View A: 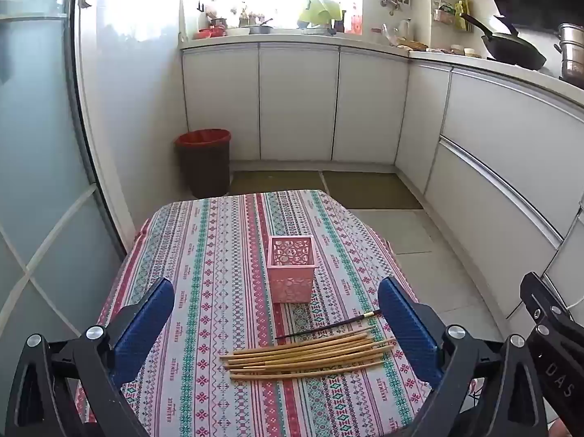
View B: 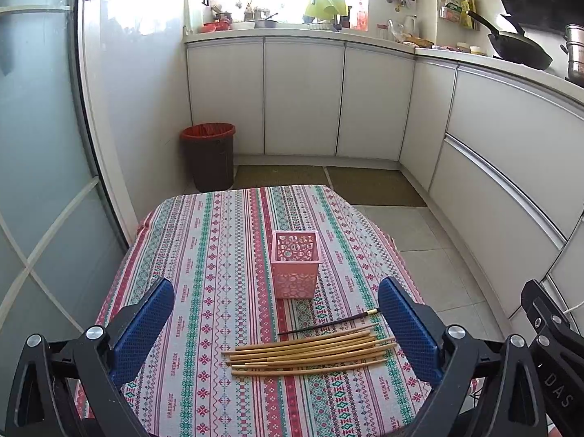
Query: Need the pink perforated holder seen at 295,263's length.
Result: approx. 0.122 metres
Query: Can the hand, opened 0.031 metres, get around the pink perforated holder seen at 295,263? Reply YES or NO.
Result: NO
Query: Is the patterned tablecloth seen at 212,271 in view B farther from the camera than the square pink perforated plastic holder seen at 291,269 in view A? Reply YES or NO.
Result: YES
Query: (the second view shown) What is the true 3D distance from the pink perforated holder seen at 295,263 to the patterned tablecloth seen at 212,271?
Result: approx. 0.194 metres
